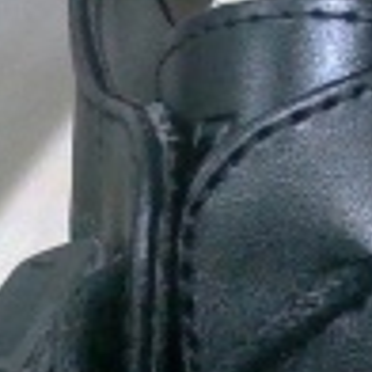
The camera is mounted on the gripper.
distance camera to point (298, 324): 7.3 centimetres.
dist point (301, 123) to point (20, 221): 16.2 centimetres.
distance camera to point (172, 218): 8.1 centimetres.
